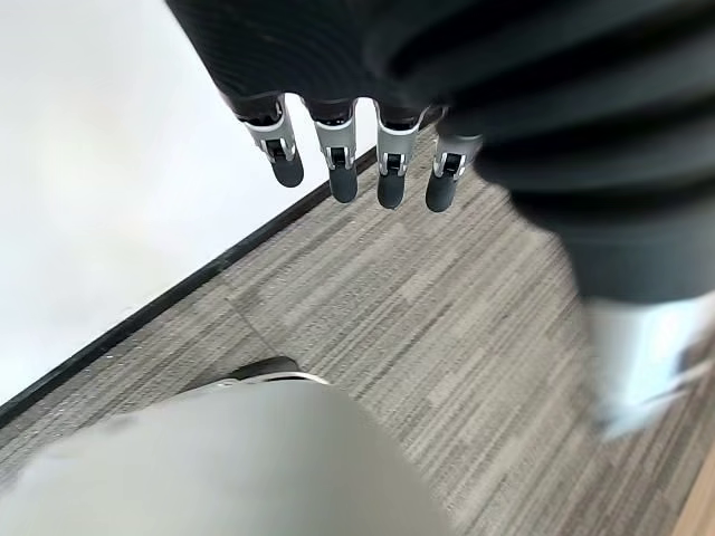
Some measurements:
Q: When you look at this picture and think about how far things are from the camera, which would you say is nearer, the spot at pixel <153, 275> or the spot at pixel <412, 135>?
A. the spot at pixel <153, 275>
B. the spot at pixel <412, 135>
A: B
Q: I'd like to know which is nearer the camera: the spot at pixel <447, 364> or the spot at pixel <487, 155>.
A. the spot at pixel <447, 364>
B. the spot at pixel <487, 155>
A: B
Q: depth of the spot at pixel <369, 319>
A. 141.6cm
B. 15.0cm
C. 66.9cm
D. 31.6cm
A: C
